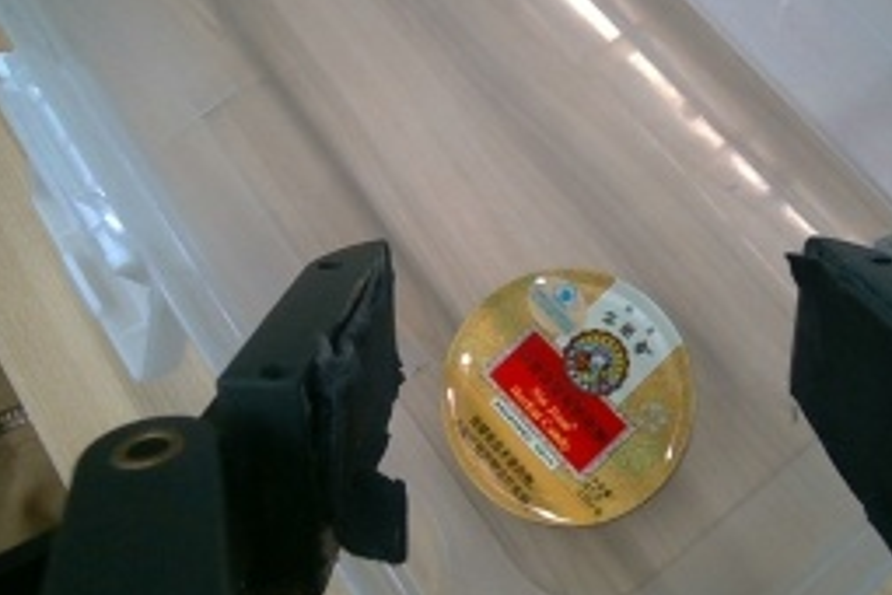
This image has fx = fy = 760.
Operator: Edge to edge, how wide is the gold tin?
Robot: 6.6 centimeters
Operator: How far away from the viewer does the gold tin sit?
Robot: 20.4 centimeters
